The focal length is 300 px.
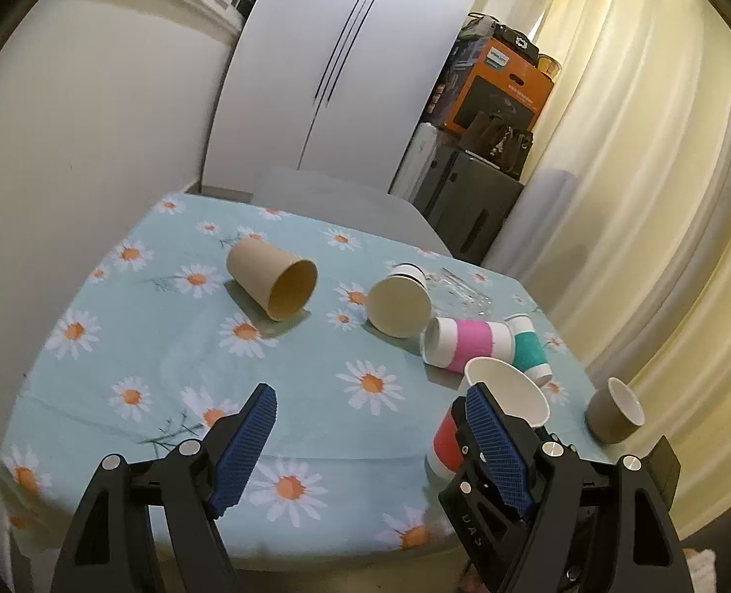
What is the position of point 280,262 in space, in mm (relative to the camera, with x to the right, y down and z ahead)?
(-80, -32, 276)

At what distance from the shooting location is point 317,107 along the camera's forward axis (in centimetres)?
125.5

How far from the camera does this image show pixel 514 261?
1.124m

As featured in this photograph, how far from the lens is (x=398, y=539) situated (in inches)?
6.49

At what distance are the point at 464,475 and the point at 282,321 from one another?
229 mm

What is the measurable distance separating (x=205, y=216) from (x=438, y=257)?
0.437 m

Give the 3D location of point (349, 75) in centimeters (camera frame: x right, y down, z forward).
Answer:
(-8.2, -106.3, 116.6)

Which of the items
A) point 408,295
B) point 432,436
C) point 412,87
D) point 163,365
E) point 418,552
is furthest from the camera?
point 412,87

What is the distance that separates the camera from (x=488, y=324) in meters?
0.324

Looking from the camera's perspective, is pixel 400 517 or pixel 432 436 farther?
pixel 432 436

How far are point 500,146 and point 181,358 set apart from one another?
4.179 feet

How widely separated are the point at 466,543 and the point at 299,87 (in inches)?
62.71

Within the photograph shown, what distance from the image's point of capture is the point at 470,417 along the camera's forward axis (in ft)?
0.349

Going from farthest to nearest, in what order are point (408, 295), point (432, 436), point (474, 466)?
point (408, 295) → point (432, 436) → point (474, 466)

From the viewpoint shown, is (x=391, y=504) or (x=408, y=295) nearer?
(x=391, y=504)

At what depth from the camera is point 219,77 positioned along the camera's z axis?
1.031 m

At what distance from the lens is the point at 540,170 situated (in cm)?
102.6

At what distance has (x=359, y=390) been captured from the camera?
0.892ft

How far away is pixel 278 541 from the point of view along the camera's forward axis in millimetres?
141

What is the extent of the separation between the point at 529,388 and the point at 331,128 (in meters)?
1.475

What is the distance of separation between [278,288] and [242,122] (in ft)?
4.435

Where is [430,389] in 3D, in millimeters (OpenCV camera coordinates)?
(69, 97, 304)

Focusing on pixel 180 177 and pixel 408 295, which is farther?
pixel 180 177
